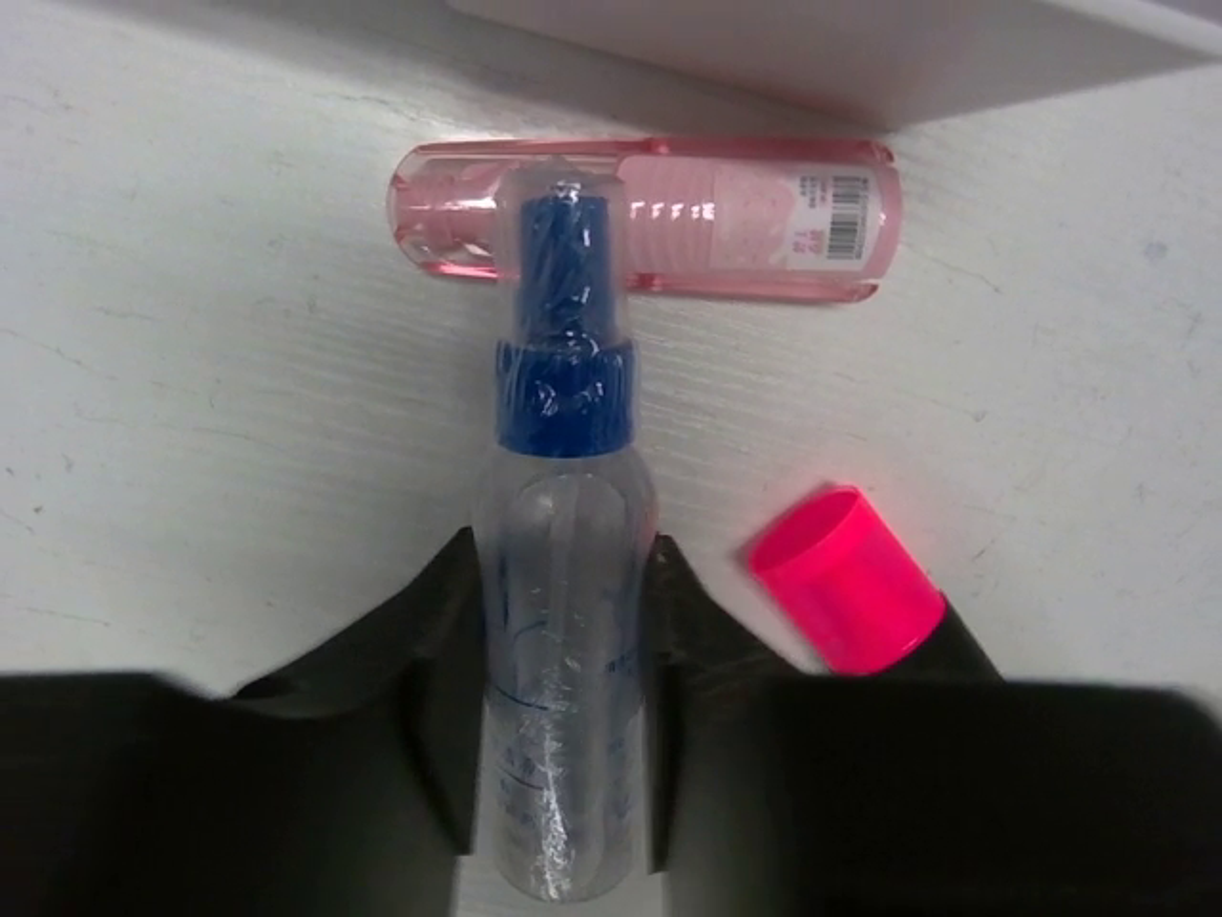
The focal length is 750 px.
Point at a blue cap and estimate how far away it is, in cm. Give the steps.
Position in the image: (566, 363)
Opposite edges: (565, 172), (565, 457)
Size in the image = 457 - 172 = 285 px
Actual size ≈ 4.2 cm
Depth = focal length · actual size / size in the image = 750 · 4.2 / 285 = 11.1 cm
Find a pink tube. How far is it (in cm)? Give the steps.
Position in the image: (791, 220)
Opposite edges: (643, 291), (645, 140)
Size in the image = √((645 - 643)² + (291 - 140)²) = 151 px
Actual size ≈ 2.4 cm
Depth = focal length · actual size / size in the image = 750 · 2.4 / 151 = 11.9 cm
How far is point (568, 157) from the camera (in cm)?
12.2
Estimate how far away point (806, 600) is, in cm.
14.3
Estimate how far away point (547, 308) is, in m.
0.111
